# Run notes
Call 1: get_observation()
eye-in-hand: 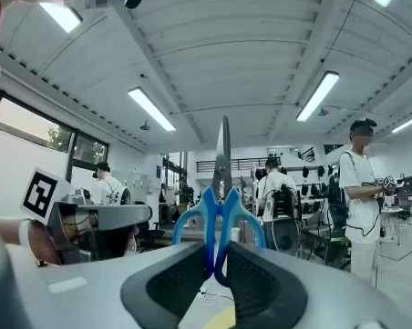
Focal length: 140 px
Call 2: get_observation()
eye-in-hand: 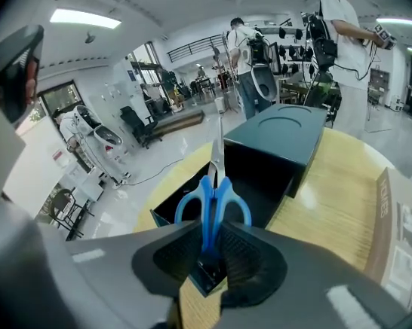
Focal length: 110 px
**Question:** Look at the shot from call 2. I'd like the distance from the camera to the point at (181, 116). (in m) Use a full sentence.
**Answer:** The camera depth at the point at (181, 116) is 2.97 m.

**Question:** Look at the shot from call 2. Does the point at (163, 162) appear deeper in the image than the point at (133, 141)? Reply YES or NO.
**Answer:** NO

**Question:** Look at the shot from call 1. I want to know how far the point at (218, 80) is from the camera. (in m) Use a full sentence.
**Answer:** The camera sees the point at (218, 80) at a depth of 1.84 m.

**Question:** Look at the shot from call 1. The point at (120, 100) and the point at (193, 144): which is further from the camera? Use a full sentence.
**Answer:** Seen from the camera, of the point at (120, 100) and the point at (193, 144) the further one is the point at (193, 144).

